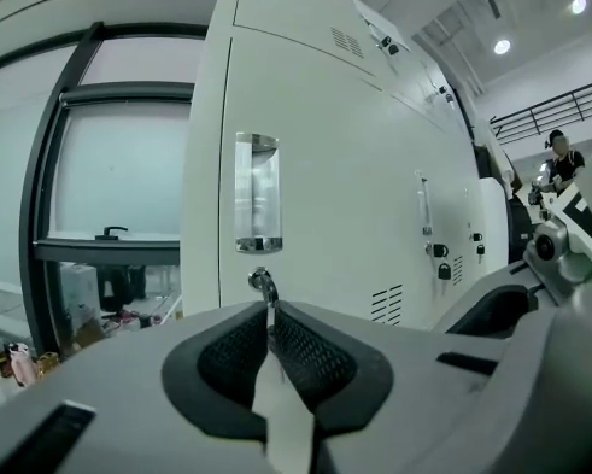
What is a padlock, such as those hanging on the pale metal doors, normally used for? A padlock is normally used to secure a door or container against unauthorised opening.
Checking: how far is the point at (358, 146) from my camera right now, in mm? A rough figure will do. The distance from the camera to the point at (358, 146) is 215mm.
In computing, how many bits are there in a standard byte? Eight bits
What's the depth to the closed locker door at (359, 209), in mm? A rough figure will do. The camera depth at the closed locker door at (359, 209) is 212mm.
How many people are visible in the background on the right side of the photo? One person
For this image, determine the depth of the point at (432, 303). Report lengths in mm. A rough figure will do. The z-distance from the camera to the point at (432, 303) is 304mm.
Out of the point at (105, 234) and the point at (275, 92), which one is the farther away? Of the pair the point at (105, 234) and the point at (275, 92), the one farther out is the point at (105, 234).
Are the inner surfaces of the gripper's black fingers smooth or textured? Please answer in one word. Textured
